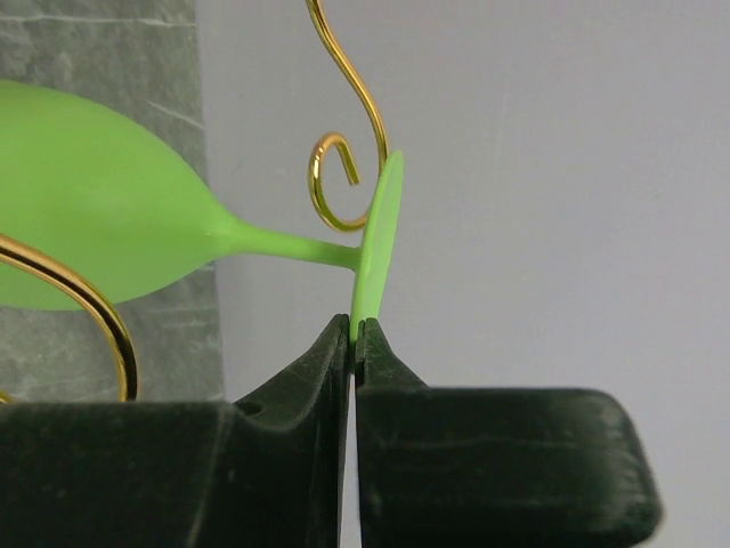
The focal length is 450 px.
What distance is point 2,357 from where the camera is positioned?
1.058ft

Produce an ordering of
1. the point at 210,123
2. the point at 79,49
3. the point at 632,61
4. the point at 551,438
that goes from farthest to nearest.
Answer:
the point at 210,123, the point at 79,49, the point at 632,61, the point at 551,438

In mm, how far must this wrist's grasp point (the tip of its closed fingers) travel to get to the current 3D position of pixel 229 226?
56

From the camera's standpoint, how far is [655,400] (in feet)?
1.079

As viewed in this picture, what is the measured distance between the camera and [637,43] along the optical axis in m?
0.281

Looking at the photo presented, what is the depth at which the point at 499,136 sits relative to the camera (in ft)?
1.093

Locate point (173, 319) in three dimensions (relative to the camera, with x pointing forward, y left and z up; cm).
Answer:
(45.9, 20.5, -5.0)

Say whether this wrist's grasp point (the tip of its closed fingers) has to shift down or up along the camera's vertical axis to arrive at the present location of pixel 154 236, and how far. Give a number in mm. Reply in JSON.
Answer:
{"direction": "up", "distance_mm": 28}

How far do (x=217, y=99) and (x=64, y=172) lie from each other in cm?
34.1

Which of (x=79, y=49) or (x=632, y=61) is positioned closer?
(x=632, y=61)

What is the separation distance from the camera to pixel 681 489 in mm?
336

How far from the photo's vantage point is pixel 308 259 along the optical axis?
0.498 feet

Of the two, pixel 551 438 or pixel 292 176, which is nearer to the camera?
pixel 551 438

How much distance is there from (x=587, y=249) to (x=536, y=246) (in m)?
0.036

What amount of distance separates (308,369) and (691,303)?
1.019 ft

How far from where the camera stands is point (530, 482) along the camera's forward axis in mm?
30

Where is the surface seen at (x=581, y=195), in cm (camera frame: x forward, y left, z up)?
(31.8, -14.8, 5.3)

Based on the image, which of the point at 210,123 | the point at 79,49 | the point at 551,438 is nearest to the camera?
the point at 551,438

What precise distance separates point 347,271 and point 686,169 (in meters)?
0.274

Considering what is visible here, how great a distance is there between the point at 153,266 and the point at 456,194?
0.851ft

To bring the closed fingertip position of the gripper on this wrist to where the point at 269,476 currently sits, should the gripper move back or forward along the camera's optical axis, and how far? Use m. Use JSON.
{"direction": "back", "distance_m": 0.101}

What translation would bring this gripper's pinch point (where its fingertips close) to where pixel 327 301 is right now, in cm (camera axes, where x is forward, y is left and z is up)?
(29.6, 4.2, -1.4)

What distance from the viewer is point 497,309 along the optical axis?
368mm

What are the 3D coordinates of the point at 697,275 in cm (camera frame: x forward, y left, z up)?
(29.8, -21.8, -0.3)

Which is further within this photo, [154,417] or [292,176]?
[292,176]

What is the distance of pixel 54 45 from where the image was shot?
0.319 meters

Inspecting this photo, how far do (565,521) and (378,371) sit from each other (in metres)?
0.067
